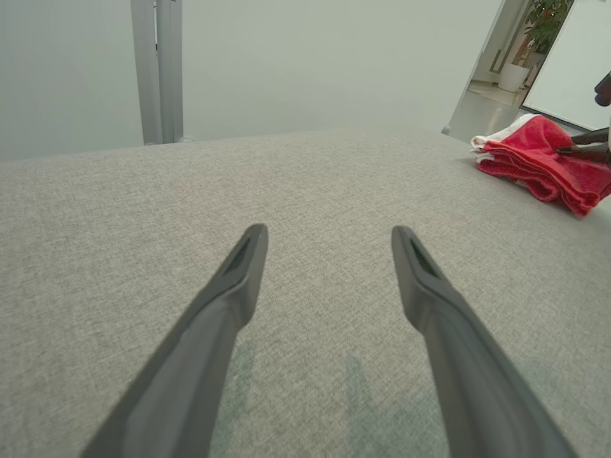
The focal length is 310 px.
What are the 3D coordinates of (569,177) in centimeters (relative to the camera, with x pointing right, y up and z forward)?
(30.6, 6.0, 34.1)

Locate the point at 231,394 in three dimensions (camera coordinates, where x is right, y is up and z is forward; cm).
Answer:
(-2.8, -6.2, 11.9)

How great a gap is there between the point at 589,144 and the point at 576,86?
3.80 meters

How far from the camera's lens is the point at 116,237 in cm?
17.3

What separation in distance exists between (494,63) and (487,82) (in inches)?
8.60

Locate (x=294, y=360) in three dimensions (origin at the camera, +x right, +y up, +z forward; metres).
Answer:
(-0.004, -0.056, 0.134)

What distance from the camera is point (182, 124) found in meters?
0.60

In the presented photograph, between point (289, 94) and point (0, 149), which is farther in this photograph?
point (289, 94)

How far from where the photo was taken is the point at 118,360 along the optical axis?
12.1cm

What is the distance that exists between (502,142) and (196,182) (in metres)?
0.37

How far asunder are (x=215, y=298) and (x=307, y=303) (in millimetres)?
90

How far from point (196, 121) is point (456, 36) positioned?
0.82 meters

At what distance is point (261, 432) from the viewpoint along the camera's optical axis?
0.11m

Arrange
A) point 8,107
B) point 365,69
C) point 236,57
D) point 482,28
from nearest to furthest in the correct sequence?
point 8,107
point 236,57
point 365,69
point 482,28

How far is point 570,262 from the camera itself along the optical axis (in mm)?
256

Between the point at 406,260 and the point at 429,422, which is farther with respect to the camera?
the point at 429,422

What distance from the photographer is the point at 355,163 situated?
12.89 inches

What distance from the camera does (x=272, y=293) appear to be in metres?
0.16

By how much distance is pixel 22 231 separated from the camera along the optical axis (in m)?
0.17

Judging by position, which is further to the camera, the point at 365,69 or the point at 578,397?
the point at 365,69

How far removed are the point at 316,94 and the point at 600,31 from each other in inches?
148.13

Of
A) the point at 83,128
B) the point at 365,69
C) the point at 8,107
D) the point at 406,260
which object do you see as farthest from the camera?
the point at 365,69

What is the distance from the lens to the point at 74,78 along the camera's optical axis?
0.45 metres
